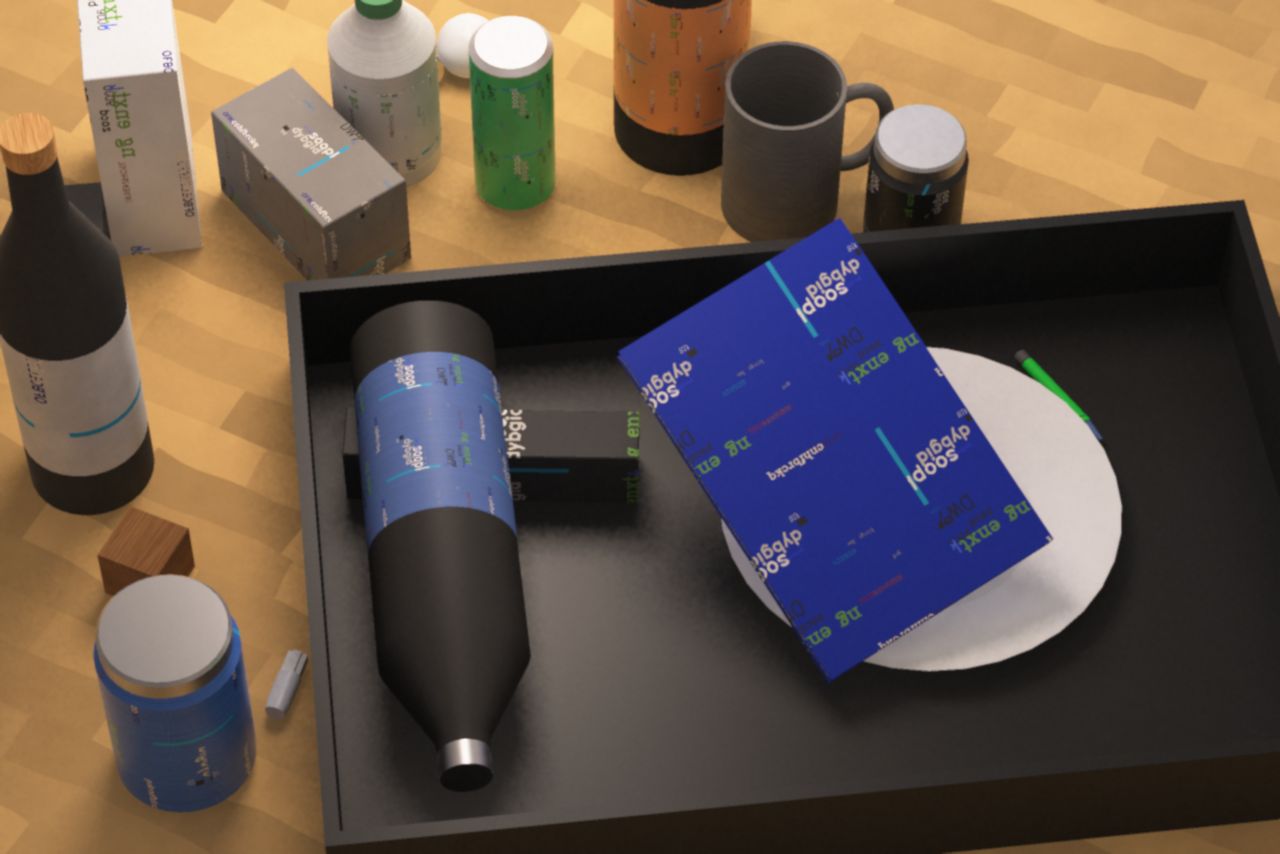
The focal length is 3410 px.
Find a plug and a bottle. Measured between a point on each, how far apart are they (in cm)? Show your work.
Plug: pixel (286, 684), depth ≈ 198.2 cm
Bottle: pixel (440, 527), depth ≈ 195.6 cm
Gap across the image ≈ 12.9 cm
Depth gap = 198.2 - 195.6 = 2.6 cm
Total distance = sqrt(gap across the image^2 + depth gap^2) = sqrt(12.9^2 + 2.6^2) = 13.2 cm
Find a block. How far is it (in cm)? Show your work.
Location: (144, 550)
Edges: (98, 557), (189, 533)
Size in pixels = sqrt((189 - 98)^2 + (557 - 533)^2) = 94 px
True size ≈ 5.5 cm
Distance from the camera = focal length * true size / size in pixels = 3410 * 5.5 / 94 = 199.5 cm
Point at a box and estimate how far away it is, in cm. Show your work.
Location: (311, 181)
Edges: (231, 100), (392, 268)
Size in pixels = sqrt((392 - 231)^2 + (268 - 100)^2) = 233 px
True size ≈ 14.8 cm
Distance from the camera = focal length * true size / size in pixels = 3410 * 14.8 / 233 = 216.6 cm
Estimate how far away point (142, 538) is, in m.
2.013
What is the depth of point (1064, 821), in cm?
192.0
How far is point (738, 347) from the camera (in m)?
2.011
